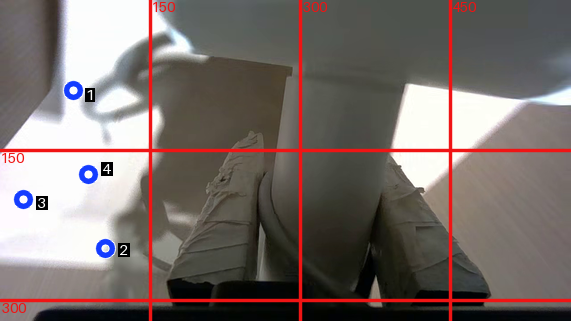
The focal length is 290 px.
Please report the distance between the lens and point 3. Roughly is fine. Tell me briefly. 18 centimetres from the camera.
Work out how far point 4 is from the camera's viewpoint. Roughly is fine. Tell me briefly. That's 17 centimetres.
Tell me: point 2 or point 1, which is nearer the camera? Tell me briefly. The closer one is point 1.
